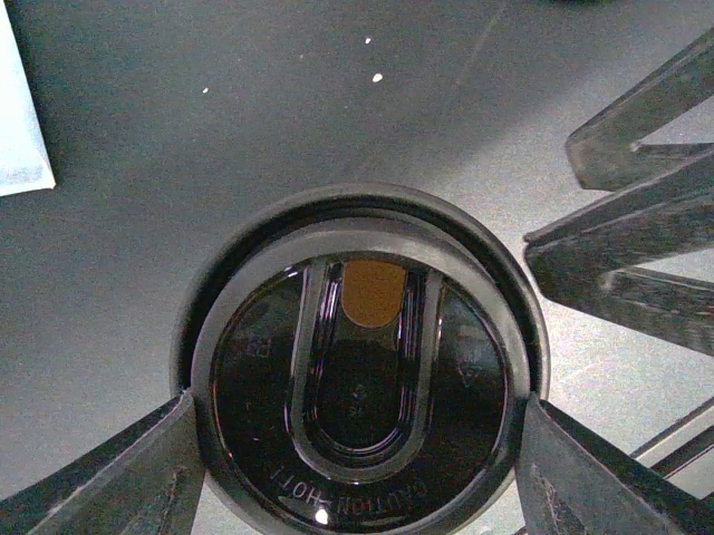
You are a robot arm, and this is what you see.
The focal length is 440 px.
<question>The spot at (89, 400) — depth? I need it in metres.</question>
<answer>0.212 metres.</answer>
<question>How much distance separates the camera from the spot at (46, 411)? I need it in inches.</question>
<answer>8.3 inches.</answer>
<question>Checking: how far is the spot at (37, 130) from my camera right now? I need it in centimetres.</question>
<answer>19.8 centimetres.</answer>
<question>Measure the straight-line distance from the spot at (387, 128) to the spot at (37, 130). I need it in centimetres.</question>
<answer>16.1 centimetres.</answer>
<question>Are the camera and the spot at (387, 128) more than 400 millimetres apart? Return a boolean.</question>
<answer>False</answer>
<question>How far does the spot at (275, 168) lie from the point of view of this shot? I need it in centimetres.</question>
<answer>20.6 centimetres.</answer>
